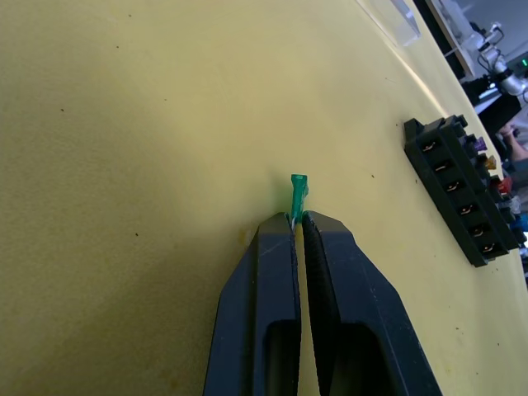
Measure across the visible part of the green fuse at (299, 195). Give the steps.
Actual size ≈ 1.5 cm
Edges: (298, 222), (300, 174)
Size in pixels = √((300 − 298)² + (222 − 174)²) = 48 px
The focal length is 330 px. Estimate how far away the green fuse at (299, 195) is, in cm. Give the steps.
Distance = focal length × actual size / size in pixels = 330 × 1.5 / 48 = 10.3 cm
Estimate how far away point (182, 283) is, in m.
0.07
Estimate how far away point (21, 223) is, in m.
0.06
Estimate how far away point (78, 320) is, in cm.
6.0
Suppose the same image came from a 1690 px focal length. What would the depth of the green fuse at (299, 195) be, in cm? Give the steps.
Distance = focal length × actual size / size in pixels = 1690 × 1.5 / 48 = 52.8 cm
